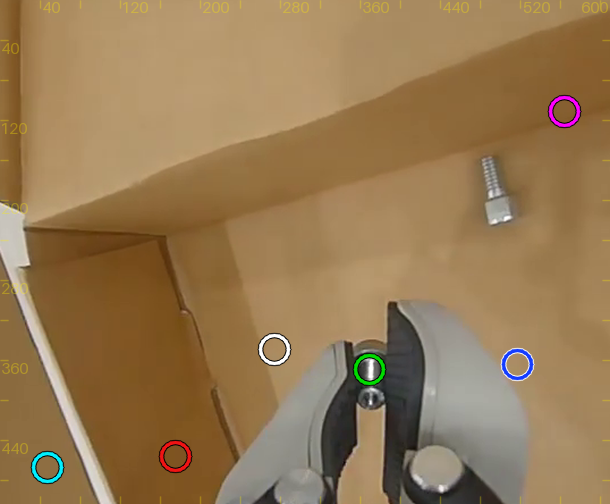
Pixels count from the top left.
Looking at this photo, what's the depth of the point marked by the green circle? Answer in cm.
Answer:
11.8 centimetres
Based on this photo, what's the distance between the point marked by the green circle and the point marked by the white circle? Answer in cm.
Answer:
11.5 centimetres
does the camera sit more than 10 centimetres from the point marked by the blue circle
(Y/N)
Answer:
Y
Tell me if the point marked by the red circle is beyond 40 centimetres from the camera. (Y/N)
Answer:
N
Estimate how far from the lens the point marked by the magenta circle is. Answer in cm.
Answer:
15.6 centimetres
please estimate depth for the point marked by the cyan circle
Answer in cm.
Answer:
30.3 centimetres
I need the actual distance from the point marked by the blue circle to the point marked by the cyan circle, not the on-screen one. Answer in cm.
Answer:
26.6 centimetres
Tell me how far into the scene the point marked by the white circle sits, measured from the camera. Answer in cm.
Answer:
22.9 centimetres
